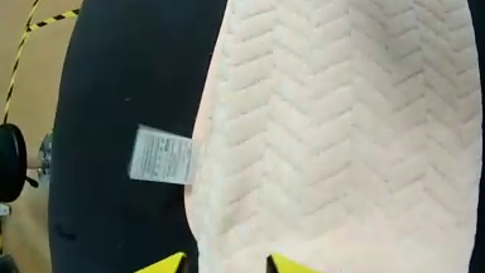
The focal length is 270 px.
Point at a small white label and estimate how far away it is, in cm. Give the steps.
Position in the image: (163, 154)
Edges: (159, 180), (167, 133)
Span in pixels = √((167 − 159)² + (180 − 133)²) = 48 px
True span ≈ 3.1 cm
Distance from the camera = focal length × true span / span in pixels = 270 × 3.1 / 48 = 17.4 cm
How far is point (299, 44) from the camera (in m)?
0.16
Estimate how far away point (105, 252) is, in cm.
18.2
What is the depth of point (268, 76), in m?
0.17
